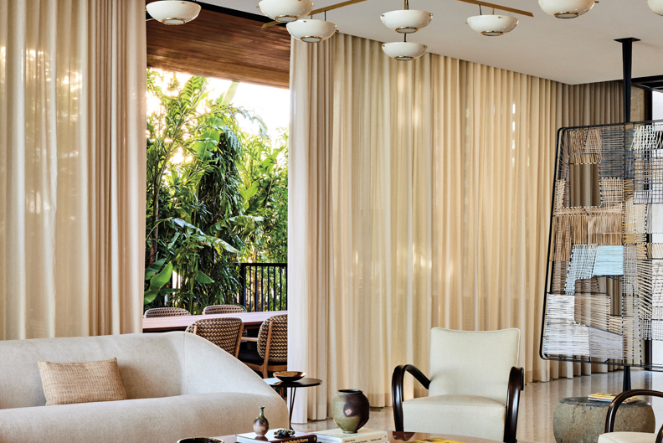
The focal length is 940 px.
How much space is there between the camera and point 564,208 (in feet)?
23.6

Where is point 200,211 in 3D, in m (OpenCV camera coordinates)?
(-1.56, -0.12, 11.21)

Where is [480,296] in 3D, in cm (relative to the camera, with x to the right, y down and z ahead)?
(137, 69, 866)

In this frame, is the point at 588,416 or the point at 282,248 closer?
the point at 588,416

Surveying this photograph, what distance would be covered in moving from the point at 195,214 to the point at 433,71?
162 inches

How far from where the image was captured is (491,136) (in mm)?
8840

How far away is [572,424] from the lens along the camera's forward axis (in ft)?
16.3

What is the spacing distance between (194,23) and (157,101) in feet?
15.3

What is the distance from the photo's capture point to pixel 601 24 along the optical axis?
22.6 ft

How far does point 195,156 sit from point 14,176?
6.03m

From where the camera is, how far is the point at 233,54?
7.67 m

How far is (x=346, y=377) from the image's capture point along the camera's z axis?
23.6 feet

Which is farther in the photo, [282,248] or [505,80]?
[282,248]

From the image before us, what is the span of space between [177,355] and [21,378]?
3.13 feet

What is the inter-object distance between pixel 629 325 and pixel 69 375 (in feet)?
12.8

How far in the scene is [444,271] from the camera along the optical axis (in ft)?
27.0

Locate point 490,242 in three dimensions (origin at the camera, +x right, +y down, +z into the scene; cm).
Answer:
(147, 20, 879)

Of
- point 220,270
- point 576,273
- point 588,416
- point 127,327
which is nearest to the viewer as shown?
point 588,416

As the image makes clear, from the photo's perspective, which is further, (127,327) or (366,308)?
(366,308)

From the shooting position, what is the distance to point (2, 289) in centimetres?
533

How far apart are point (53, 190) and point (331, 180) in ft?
7.69

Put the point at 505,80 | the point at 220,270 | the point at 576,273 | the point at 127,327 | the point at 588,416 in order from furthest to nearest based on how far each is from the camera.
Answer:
the point at 220,270
the point at 505,80
the point at 576,273
the point at 127,327
the point at 588,416

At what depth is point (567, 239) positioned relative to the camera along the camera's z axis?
280 inches
